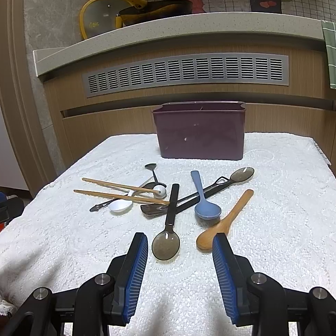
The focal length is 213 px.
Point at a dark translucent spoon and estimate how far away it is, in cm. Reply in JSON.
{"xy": [167, 243], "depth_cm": 23.8}
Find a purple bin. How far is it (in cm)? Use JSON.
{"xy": [200, 129], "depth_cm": 39.8}
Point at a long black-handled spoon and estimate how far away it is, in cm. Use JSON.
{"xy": [225, 181], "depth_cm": 35.4}
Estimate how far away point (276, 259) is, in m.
0.21
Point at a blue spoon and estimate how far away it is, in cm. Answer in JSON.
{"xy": [204, 203], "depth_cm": 29.4}
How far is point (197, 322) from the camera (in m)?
0.16
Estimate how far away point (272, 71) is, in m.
0.43
